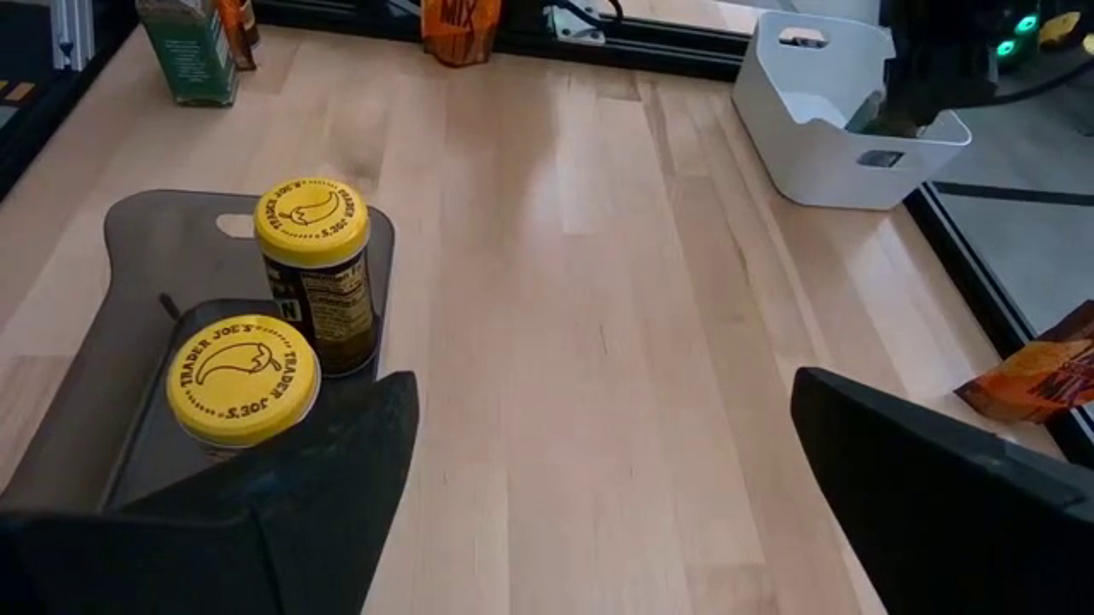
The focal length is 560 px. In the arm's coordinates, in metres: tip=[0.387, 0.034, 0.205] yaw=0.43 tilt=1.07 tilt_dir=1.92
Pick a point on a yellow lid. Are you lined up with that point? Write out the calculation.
Yellow lid: at (245, 366)
Where the gripper would land if lowered vertically: below the picture
Error right in the picture ≈ -0.106 m
Error up in the picture ≈ 0.053 m
Picture right, in the arm's axes = (cos(yaw), sin(yaw)) = (cos(0.43), sin(0.43)) = (0.909, 0.417)
Picture up, in the arm's axes = (-sin(yaw), cos(yaw)) = (-0.417, 0.909)
Move = error right × picture right + error up × picture up = -0.106 × (0.909, 0.417) + 0.053 × (-0.417, 0.909) = (-0.118, 0.004) m
New position = tip + move = (0.387, 0.034) + (-0.118, 0.004) = (0.269, 0.038) m
Length of the move = √((-0.118)² + 0.004²) = 0.118 m
Lined up (within 0.02 m)? 0.118 ≥ 0.02, so no
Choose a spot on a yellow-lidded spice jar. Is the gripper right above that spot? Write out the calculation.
Yellow-lidded spice jar: at (313, 210)
Where the gripper would land if lowered vertically: below the picture
Error right in the picture ≈ -0.102 m
Error up in the picture ≈ 0.133 m
Picture right, in the arm's axes = (cos(yaw), sin(yaw)) = (cos(0.43), sin(0.43)) = (0.909, 0.417)
Picture up, in the arm's axes = (-sin(yaw), cos(yaw)) = (-0.417, 0.909)
Move = error right × picture right + error up × picture up = -0.102 × (0.909, 0.417) + 0.133 × (-0.417, 0.909) = (-0.148, 0.078) m
New position = tip + move = (0.387, 0.034) + (-0.148, 0.078) = (0.239, 0.112) m
Length of the move = √((-0.148)² + 0.078²) = 0.167 m
Lined up (within 0.02 m)? 0.167 ≥ 0.02, so no
